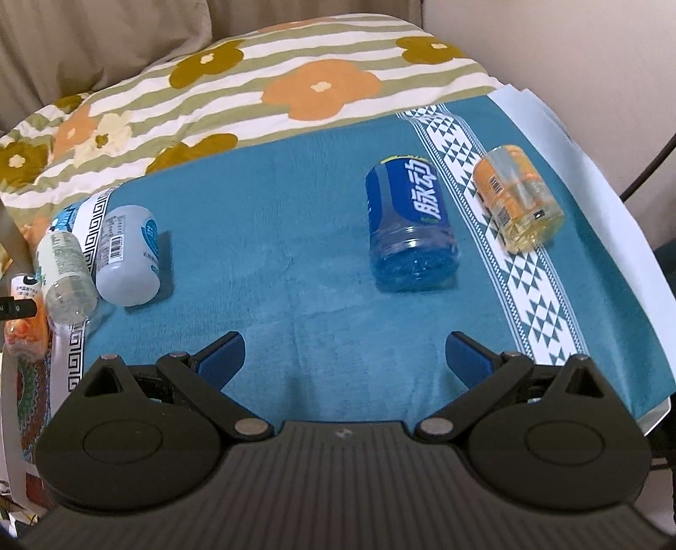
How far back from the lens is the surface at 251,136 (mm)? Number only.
635
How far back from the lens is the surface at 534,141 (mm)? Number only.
320
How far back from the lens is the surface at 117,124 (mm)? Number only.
746
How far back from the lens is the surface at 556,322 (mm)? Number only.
223
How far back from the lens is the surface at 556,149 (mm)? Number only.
285
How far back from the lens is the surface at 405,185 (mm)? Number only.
219
